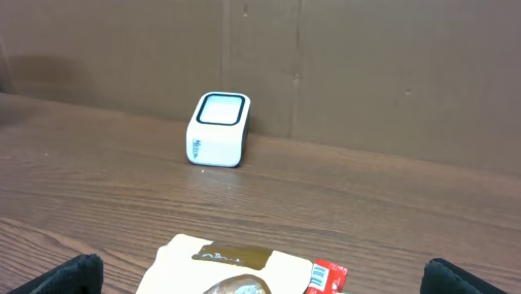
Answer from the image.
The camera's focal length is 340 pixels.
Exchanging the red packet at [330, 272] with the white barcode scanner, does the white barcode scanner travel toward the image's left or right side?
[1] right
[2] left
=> 1
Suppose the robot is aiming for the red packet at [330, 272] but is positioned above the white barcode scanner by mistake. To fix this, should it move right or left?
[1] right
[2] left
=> 1
